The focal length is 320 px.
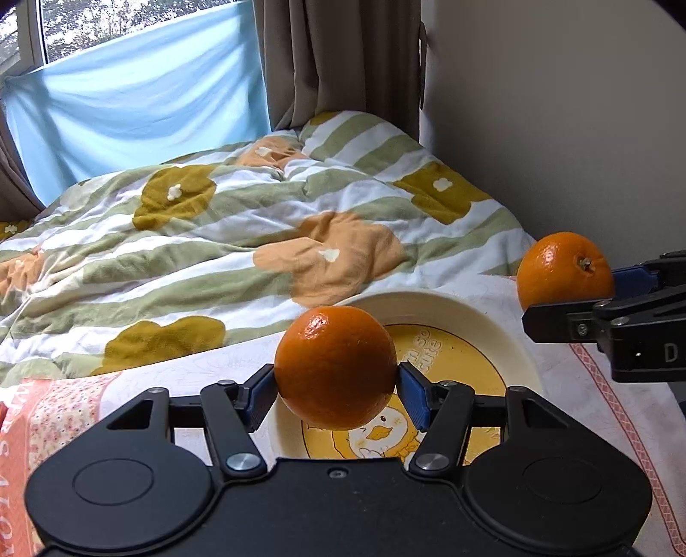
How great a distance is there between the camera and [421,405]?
0.103 metres

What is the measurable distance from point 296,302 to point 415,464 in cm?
48.4

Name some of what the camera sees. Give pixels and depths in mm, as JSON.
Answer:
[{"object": "white cloth", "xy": [570, 385], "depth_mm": 229}, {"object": "cream plate", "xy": [509, 342], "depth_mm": 230}]

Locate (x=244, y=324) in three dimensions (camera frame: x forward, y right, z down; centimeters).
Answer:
(50.7, -15.3, 4.3)

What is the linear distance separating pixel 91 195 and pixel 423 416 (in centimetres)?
116.1

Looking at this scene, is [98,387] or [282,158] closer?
[98,387]

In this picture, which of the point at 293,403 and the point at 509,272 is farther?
the point at 509,272

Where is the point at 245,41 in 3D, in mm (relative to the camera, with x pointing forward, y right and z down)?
(915, -360, -1004)

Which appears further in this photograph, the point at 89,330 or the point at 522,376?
the point at 89,330

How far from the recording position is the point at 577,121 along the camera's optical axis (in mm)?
540

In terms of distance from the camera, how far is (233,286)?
54.8cm

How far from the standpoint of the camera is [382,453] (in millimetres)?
203

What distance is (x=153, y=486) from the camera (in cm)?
4.7

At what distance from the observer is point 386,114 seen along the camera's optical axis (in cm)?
115.6

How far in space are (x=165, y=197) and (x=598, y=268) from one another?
88.5 cm

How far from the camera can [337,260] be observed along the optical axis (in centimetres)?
59.6

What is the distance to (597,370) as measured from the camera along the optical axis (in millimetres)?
235

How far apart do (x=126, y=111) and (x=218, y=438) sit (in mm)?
1438
